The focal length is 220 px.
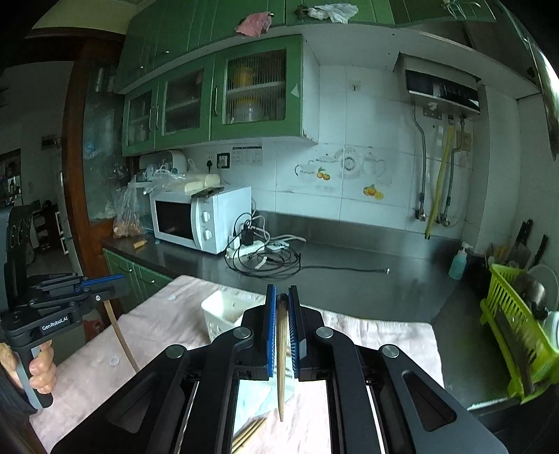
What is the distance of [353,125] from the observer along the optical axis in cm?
83.2

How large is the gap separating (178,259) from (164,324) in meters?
0.415

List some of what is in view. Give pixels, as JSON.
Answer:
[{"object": "green dish rack", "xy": [514, 325]}]

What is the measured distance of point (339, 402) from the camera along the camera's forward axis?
0.139 ft

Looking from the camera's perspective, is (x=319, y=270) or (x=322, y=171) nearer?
(x=319, y=270)

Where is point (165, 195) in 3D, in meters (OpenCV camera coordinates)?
(-0.522, -0.194, 0.880)

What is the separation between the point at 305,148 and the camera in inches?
37.31

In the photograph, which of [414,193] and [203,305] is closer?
[203,305]

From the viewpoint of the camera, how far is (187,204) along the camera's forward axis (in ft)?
2.743

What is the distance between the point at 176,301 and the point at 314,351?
1.909ft

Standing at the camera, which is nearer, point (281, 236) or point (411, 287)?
point (411, 287)

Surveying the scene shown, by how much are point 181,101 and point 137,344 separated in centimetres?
96.1

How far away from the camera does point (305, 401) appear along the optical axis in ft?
0.969

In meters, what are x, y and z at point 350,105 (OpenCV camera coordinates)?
(0.325, -0.595, 0.803)

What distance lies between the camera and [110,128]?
0.924 m

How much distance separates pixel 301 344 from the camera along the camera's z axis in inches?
2.75

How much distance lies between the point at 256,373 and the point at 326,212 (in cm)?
99.6

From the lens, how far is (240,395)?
0.304m
